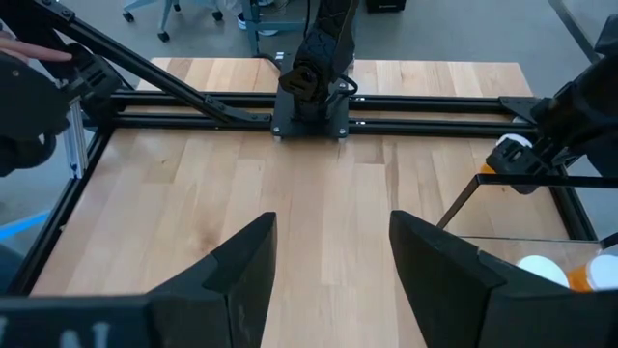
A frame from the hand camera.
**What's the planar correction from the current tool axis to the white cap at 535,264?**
0.206 meters to the right, 0.130 meters down

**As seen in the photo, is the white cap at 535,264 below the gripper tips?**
yep

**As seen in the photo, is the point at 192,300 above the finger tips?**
nope

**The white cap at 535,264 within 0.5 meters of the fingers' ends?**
yep

